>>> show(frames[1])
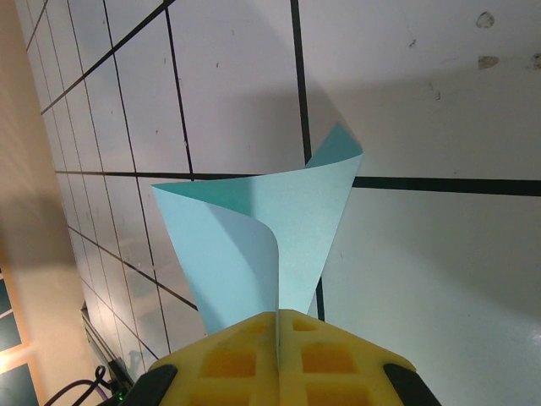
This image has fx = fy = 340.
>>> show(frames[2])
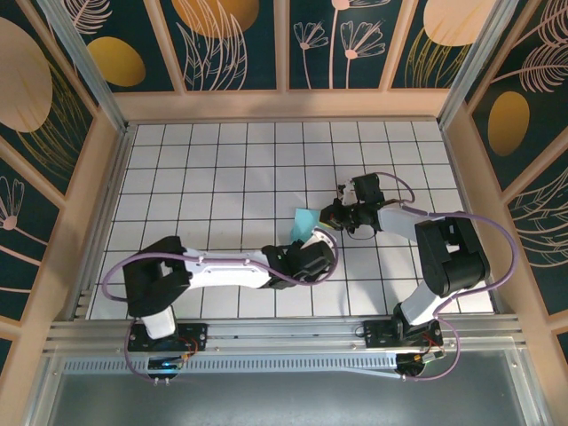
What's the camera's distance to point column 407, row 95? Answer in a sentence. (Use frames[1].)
From the look of it, point column 407, row 95 is 9.9 cm from the camera.
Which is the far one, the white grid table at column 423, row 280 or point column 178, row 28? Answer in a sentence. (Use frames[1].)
Ranking the white grid table at column 423, row 280 and point column 178, row 28 by depth, the farther comes out as point column 178, row 28.
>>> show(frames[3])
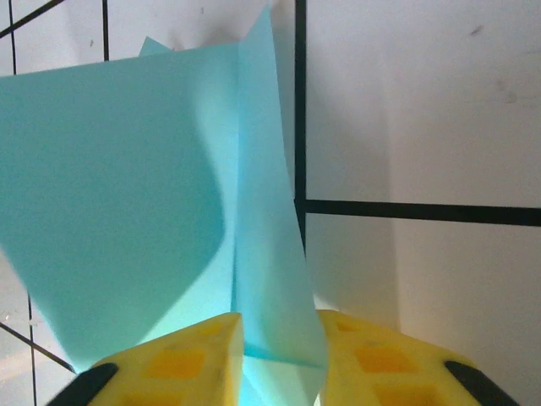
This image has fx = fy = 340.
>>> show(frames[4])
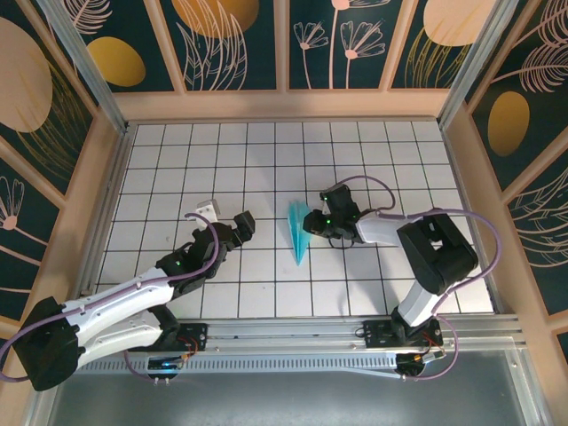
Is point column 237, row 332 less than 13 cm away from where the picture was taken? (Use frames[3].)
yep
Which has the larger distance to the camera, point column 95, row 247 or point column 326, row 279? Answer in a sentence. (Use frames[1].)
For point column 95, row 247 versus point column 326, row 279, the deeper object is point column 95, row 247.
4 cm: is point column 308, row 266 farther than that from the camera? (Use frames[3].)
yep
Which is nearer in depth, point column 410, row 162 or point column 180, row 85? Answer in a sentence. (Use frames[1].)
Of point column 410, row 162 and point column 180, row 85, the camera is closer to point column 410, row 162.
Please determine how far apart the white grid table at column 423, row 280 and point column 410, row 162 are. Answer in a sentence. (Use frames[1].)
A string stretched from the white grid table at column 423, row 280 to point column 410, row 162 would measure 3.9 cm.
